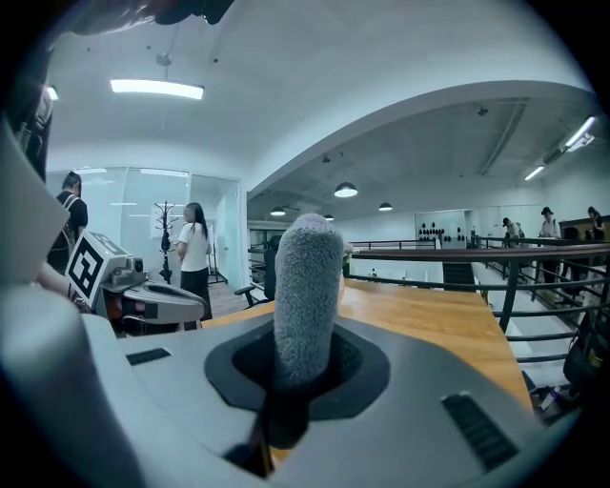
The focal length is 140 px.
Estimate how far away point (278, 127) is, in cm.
200.1
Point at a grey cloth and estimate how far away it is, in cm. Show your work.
Pixel: (310, 253)
Opposite edges: (275, 300), (337, 305)
Span in pixels = √((337 - 275)² + (305 - 300)²) = 62 px
Real span ≈ 3.2 cm
Distance = focal length × real span / span in pixels = 140 × 3.2 / 62 = 7.2 cm
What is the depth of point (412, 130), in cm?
207.0
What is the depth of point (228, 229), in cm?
316.2
